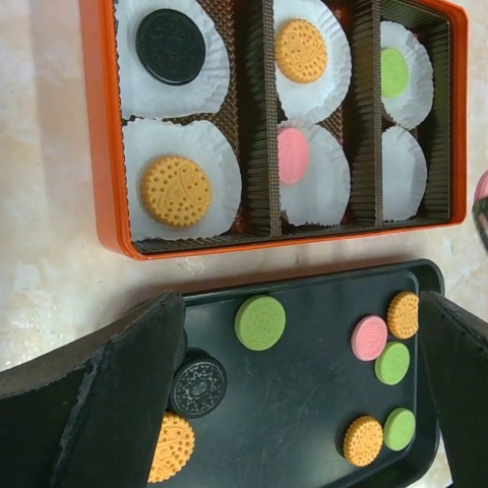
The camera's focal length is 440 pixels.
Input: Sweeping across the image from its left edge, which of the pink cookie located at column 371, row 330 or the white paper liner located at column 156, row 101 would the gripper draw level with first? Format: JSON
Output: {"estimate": "the white paper liner"}
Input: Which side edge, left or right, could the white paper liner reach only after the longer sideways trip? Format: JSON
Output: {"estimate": "right"}
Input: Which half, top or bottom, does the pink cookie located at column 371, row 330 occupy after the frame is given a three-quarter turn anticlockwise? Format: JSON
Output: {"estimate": "bottom"}
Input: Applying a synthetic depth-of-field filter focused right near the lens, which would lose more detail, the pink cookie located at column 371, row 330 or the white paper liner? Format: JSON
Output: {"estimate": "the pink cookie"}
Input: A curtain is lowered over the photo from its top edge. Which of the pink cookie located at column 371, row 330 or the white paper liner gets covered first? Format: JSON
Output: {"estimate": "the white paper liner"}
